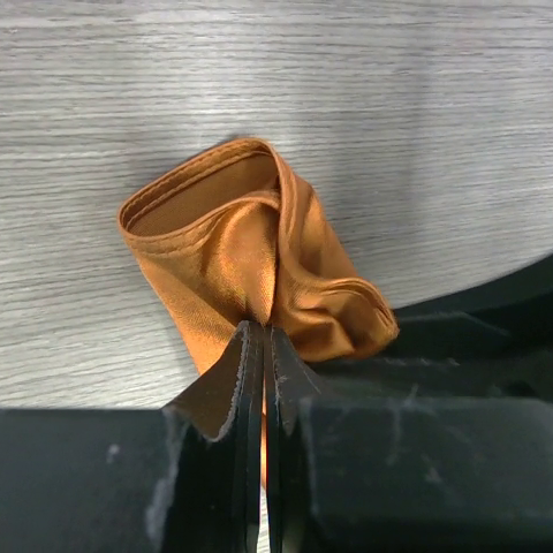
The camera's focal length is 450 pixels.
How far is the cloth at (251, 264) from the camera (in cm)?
15.1
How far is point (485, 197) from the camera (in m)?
0.214
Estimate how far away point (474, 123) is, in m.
0.197
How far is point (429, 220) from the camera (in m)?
0.207
